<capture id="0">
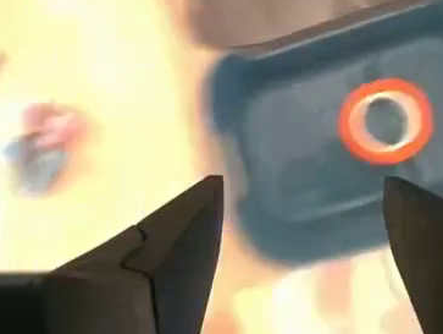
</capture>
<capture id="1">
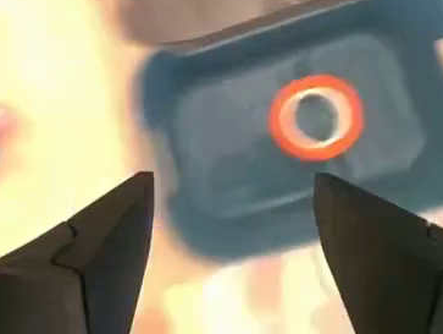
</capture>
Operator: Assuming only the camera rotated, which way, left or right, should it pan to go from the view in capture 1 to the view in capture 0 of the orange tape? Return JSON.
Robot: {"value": "left"}
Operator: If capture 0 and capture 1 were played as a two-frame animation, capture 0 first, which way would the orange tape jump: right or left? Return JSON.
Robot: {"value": "left"}
